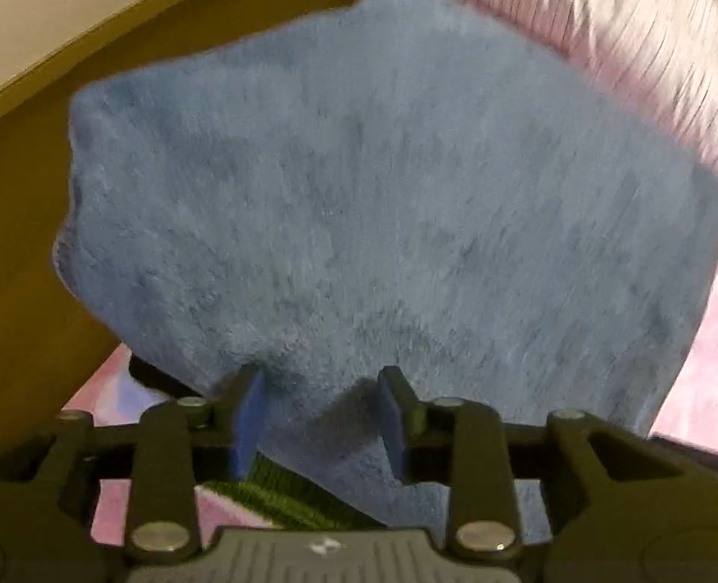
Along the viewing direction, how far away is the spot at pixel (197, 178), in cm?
18.5 cm
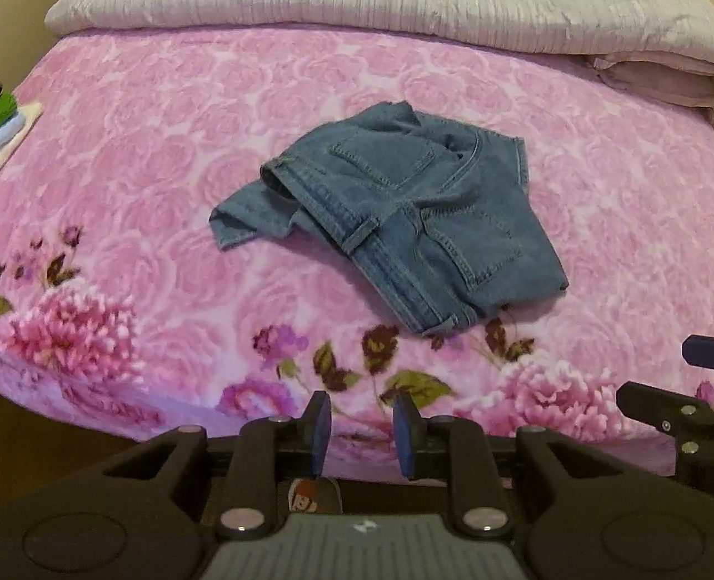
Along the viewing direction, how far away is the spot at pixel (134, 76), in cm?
76.8 cm
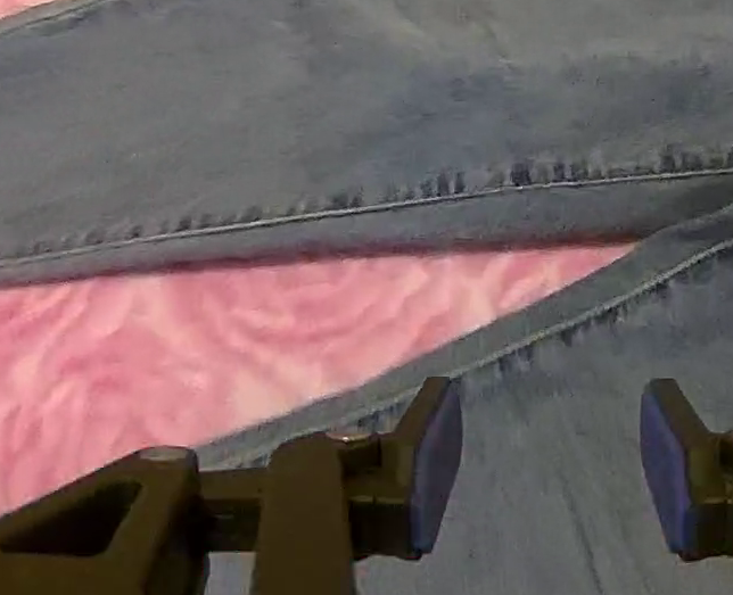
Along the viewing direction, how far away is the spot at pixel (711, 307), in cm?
31.0 cm
